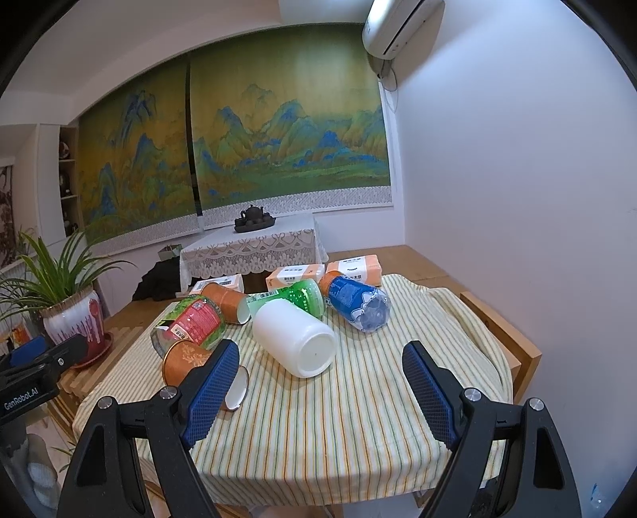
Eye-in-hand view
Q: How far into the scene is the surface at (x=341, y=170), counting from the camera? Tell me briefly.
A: The surface at (x=341, y=170) sits about 1.69 m away.
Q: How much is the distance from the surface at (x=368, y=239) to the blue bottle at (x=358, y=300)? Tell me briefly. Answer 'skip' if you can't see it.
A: About 1.60 m apart.
